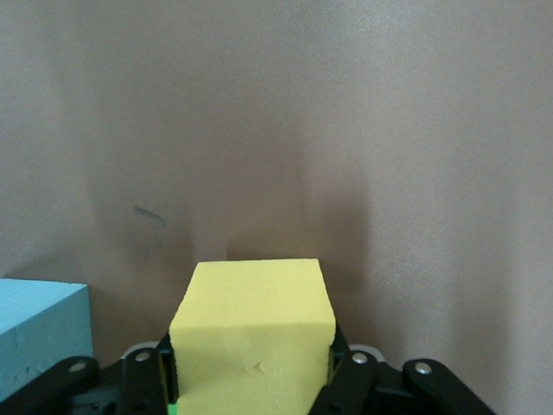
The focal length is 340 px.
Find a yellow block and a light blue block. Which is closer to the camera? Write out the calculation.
Yellow block: at (252, 328), depth ~ 12.3 cm
Light blue block: at (45, 315), depth ~ 16.7 cm
Depths: 12.3 < 16.7
Closer: yellow block
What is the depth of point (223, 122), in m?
0.171
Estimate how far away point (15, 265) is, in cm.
20.2
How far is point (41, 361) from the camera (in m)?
0.165
